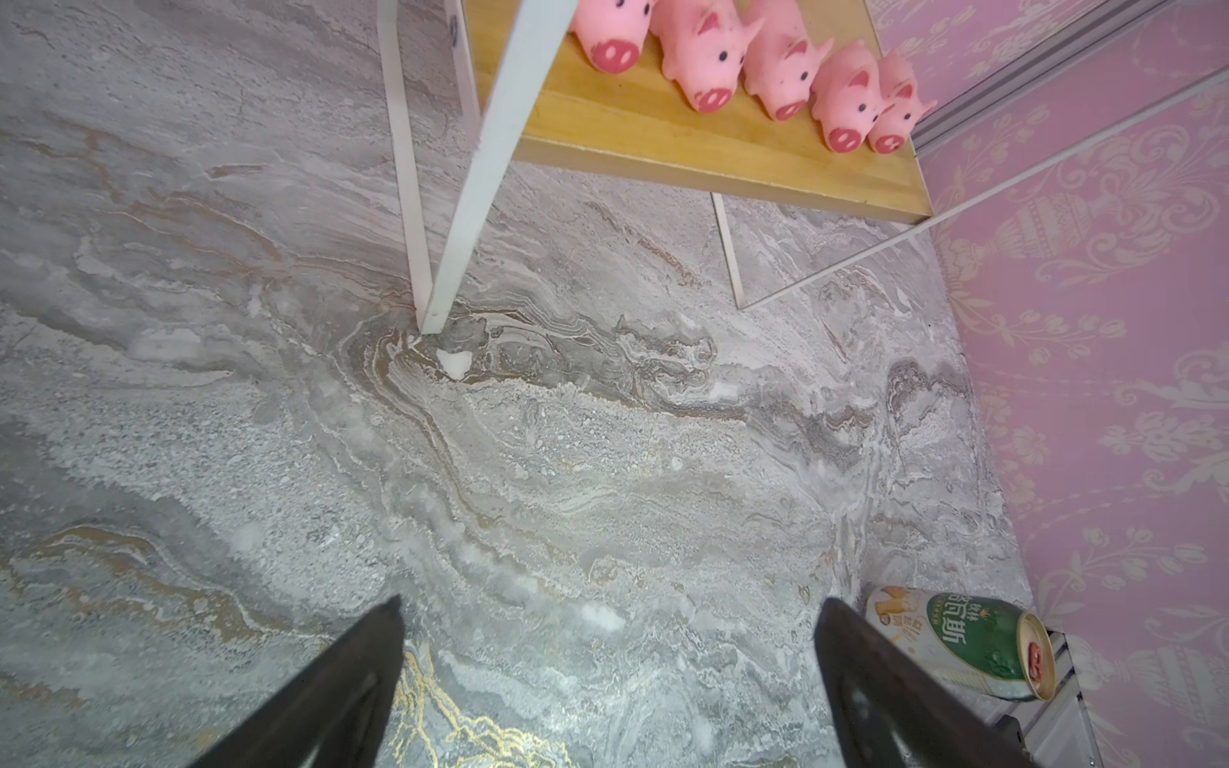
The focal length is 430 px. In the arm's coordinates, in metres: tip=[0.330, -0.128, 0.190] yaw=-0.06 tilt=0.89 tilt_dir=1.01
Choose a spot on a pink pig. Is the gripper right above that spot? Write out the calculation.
Pink pig: pixel (701, 33)
Spot straight below the gripper: (450, 554)
Offset right in the image ≈ 0.034 m
Offset up in the image ≈ 0.174 m
Image right, in the arm's axes = (cos(yaw), sin(yaw)) = (cos(-0.06), sin(-0.06)) = (0.998, -0.060)
Image up, in the arm's axes = (-sin(yaw), cos(yaw)) = (0.060, 0.998)
Move = offset right × image right + offset up × image up = 0.034 × (0.998, -0.060) + 0.174 × (0.060, 0.998) = (0.044, 0.172) m
Goal = tip + move = (0.330, -0.128) + (0.044, 0.172) = (0.374, 0.044) m
Distance to move = √(0.044² + 0.172²) = 0.178 m
Lined up (within 0.02 m)? 0.178 ≥ 0.02, so no
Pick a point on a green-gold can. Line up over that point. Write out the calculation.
Green-gold can: pixel (975, 641)
Spot straight below the gripper: (450, 554)
Offset right in the image ≈ 0.371 m
Offset up in the image ≈ -0.069 m
Image right, in the arm's axes = (cos(yaw), sin(yaw)) = (cos(-0.06), sin(-0.06)) = (0.998, -0.060)
Image up, in the arm's axes = (-sin(yaw), cos(yaw)) = (0.060, 0.998)
Move = offset right × image right + offset up × image up = 0.371 × (0.998, -0.060) + (-0.069) × (0.060, 0.998) = (0.366, -0.091) m
Goal = tip + move = (0.330, -0.128) + (0.366, -0.091) = (0.696, -0.219) m
Distance to move = √(0.366² + (-0.091)²) = 0.377 m
Already lined up (within 0.02 m)? 0.377 ≥ 0.02, so no
